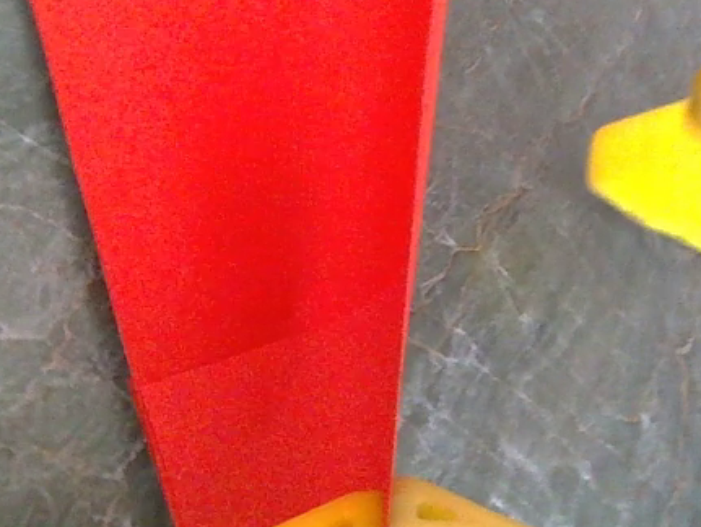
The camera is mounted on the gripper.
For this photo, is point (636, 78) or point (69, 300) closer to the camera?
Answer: Point (69, 300)
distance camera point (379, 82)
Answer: Approximately 5.7 inches
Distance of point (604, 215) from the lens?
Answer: Approximately 8.0 inches
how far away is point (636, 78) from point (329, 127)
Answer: Approximately 6.3 inches
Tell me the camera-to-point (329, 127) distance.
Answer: Approximately 5.3 inches
